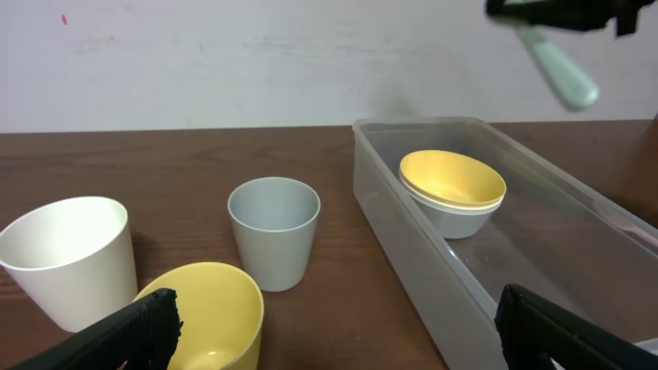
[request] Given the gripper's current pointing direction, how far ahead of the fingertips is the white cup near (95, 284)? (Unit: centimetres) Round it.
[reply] 11 cm
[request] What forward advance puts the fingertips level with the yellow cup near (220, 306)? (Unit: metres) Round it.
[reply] 0.10 m
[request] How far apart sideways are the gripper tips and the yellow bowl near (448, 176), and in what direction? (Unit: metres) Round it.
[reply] right: 0.15 m
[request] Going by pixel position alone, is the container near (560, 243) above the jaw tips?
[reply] yes
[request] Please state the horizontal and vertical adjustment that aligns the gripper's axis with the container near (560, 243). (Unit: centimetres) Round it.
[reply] right: 23 cm, then down: 13 cm
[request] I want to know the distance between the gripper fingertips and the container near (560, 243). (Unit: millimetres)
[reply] 333 mm
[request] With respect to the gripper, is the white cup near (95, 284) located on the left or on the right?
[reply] left
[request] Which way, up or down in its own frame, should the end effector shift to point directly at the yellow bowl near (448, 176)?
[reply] down
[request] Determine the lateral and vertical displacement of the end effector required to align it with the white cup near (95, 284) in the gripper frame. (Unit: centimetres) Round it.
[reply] left: 17 cm, then down: 9 cm
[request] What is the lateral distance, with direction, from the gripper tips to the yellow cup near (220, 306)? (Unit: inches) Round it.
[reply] left: 3 in
